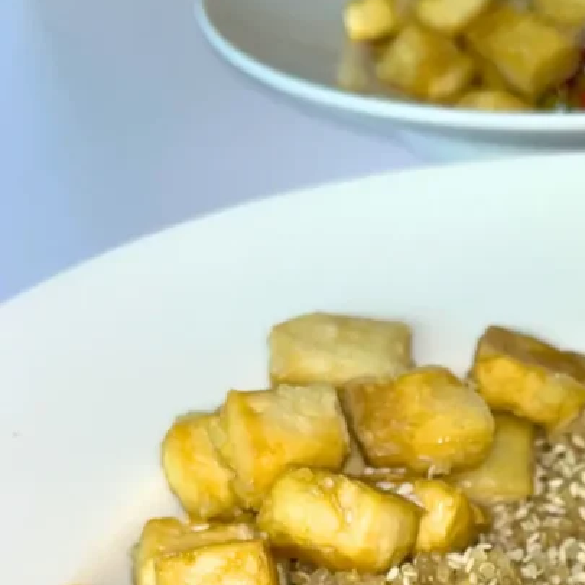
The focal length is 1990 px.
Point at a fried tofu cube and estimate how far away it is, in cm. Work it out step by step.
Position in the image: (340, 522)
Opposite edges: (262, 506), (416, 536)
Span in the image = √((416 - 262)² + (536 - 506)²) = 157 px
Actual span ≈ 2.7 cm
Depth = focal length × actual span / span in the image = 1990 × 2.7 / 157 = 34.2 cm
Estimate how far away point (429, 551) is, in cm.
35.4
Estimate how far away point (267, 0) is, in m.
0.446
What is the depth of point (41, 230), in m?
0.423
